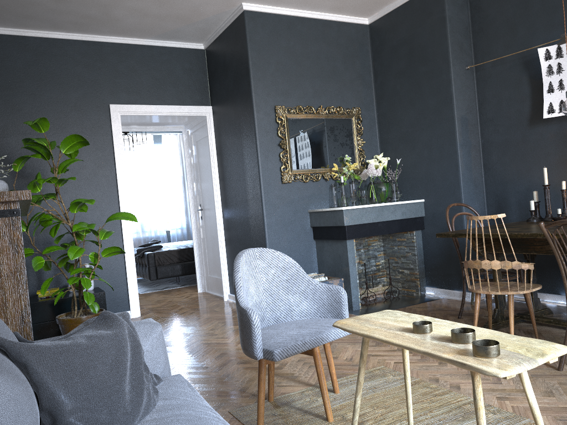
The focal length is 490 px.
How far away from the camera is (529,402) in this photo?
56.9 inches

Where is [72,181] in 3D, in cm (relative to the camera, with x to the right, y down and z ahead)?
(-216, -39, 501)

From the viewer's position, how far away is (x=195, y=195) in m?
6.53

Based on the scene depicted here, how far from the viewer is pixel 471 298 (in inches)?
172

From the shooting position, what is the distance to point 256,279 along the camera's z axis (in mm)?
2533

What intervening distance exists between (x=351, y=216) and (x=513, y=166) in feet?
4.86

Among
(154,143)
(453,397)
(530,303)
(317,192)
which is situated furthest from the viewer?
(154,143)

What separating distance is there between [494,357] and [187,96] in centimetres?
493

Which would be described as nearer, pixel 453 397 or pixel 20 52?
pixel 453 397

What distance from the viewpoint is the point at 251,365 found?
10.6ft

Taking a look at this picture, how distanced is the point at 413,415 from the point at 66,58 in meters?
4.70

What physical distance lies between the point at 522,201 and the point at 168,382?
3.63m

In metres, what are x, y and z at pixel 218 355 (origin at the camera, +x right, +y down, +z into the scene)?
(-0.46, 0.97, 3.52)

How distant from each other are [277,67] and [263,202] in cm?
136

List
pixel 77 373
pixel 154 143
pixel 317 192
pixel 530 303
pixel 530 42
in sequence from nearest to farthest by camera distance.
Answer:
pixel 77 373 < pixel 530 303 < pixel 530 42 < pixel 317 192 < pixel 154 143

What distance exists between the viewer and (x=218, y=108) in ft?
18.2

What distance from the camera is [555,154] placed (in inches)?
157

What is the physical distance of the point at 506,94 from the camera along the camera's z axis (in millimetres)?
4344

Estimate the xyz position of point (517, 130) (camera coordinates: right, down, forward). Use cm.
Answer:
(204, -79, 428)

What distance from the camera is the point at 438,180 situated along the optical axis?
4734 millimetres

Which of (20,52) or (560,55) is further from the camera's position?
(20,52)

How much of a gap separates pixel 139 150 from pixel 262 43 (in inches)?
224
